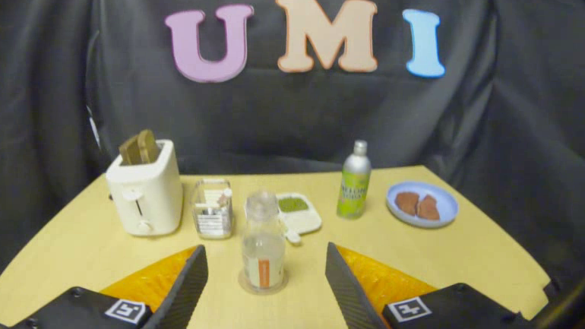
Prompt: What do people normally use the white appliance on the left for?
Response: It's a toaster, normally used for browning slices of bread.

Prompt: Say which is more distant from the camera: the surface at (x=96, y=23) or the spot located at (x=245, y=286). Reply in plain English.
Response: Looks like the surface at (x=96, y=23).

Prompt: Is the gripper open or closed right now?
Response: The gripper is open, with a wide gap between its two fingers.

Prompt: From this vantage point, how far off is the surface at (x=137, y=75)? Reply in plain English.
Response: The depth is 0.678 metres.

Prompt: Give the depth of the small white dish located at (x=299, y=213) relative to the camera. Reply in plain English.
Response: I'd estimate 0.559 metres.

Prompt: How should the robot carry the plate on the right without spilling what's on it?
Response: Keep the plate level and move it slowly so the brown pieces don't slide off.

